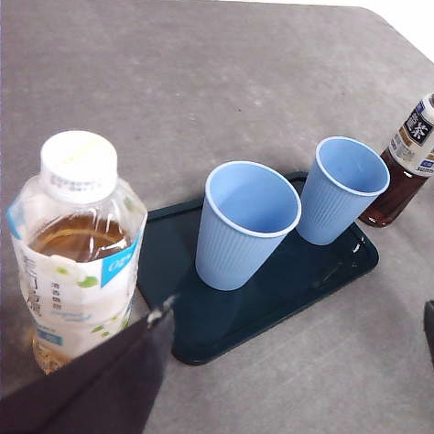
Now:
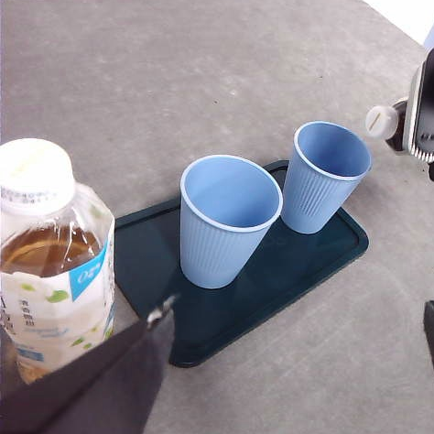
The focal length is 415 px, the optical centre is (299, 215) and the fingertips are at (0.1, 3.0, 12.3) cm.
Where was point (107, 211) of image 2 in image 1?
[141, 205]
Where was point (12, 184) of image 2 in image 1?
[62, 172]
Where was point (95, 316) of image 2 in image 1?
[117, 305]
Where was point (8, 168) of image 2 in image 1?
[61, 156]
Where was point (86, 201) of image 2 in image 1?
[123, 194]
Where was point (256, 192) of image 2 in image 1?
[276, 200]
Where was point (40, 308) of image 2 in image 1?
[70, 292]
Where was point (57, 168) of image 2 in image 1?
[103, 161]
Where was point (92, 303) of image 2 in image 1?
[117, 292]
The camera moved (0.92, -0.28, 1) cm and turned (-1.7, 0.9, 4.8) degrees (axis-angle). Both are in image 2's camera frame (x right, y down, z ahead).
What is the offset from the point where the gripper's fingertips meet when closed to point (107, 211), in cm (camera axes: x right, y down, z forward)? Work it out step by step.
Match in image 1: (141, 205)
Lens distortion: small
With the camera's turn undone = (141, 205) rotated by (1.7, -0.9, -4.8) degrees = (133, 206)
Disparity in x = 133 - 107 = 26 px
Pixels from centre = 133 - 299 = -166 px
Depth = (focal length * move right - pixels from centre * move ahead) / disparity = (415 * 0.92 - (-166) * 1) / 26 = (381.8 - (-166)) / 26 = 547.8 / 26 = 21.1 cm
Right of the camera = (x - centre x) * depth / focal length = (107 - 299) * 21.1 / 415 = -9.8 cm
Down from the camera = (y - centre y) * depth / focal length = (211 - 215) * 21.1 / 415 = -0.2 cm
From the fingertips = (right, down, depth) - fingertips = (-9.8, -0.2, 21.1) - (0.1, 3.0, 12.3) = (-9.9, -3.2, 8.8) cm
If I closed now, would that point be between the fingertips? no
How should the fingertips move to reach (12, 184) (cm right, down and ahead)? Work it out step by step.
Match in image 1: (62, 172)
Lens distortion: small
With the camera's turn undone = (62, 172) rotated by (1.7, -0.9, -4.8) degrees = (49, 180)
Disparity in x = 49 - 12 = 37 px
Pixels from centre = 49 - 299 = -250 px
Depth = (focal length * move right - pixels from centre * move ahead) / disparity = (415 * 0.92 - (-250) * 1) / 37 = (381.8 - (-250)) / 37 = 631.8 / 37 = 17.1 cm
Right of the camera = (x - centre x) * depth / focal length = (12 - 299) * 17.1 / 415 = -11.8 cm
Down from the camera = (y - centre y) * depth / focal length = (184 - 215) * 17.1 / 415 = -1.3 cm
From the fingertips = (right, down, depth) - fingertips = (-11.8, -1.3, 17.1) - (0.1, 3.0, 12.3) = (-11.9, -4.3, 4.8) cm
If I closed now, would that point be between the fingertips? no
